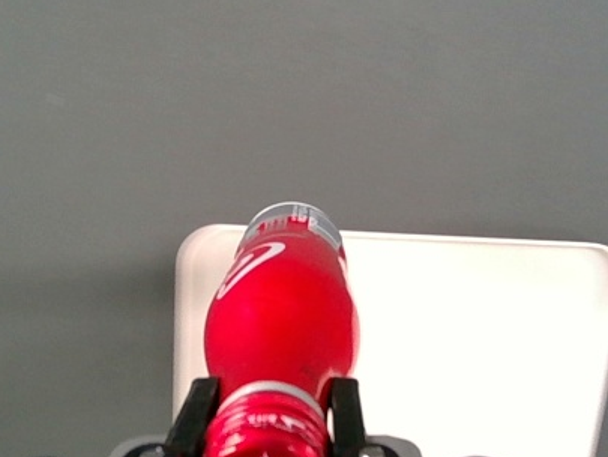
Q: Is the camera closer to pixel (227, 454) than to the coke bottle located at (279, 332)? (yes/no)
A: Yes.
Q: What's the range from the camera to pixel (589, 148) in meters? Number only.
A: 0.476
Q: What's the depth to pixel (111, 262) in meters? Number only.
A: 0.456
